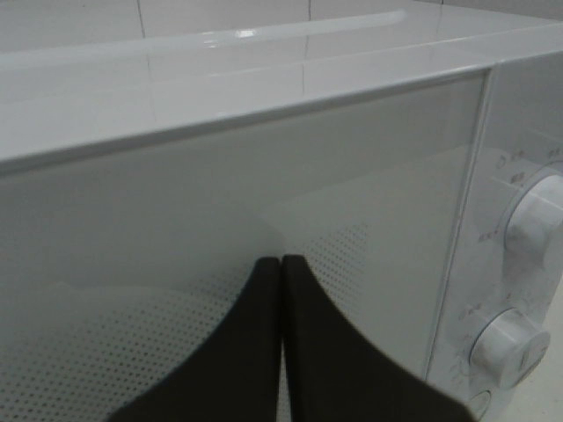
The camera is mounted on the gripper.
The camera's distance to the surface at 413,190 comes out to 14.7 centimetres.
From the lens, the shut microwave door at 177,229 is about 10.5 centimetres away.
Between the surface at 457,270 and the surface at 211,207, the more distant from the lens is the surface at 457,270.
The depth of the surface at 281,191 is 11.7 centimetres.
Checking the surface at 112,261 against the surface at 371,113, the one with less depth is the surface at 112,261.
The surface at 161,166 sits 9.8 centimetres from the camera.
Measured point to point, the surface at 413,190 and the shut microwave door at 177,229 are 8.2 centimetres apart.
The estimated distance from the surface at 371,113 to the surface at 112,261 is 7.8 centimetres.
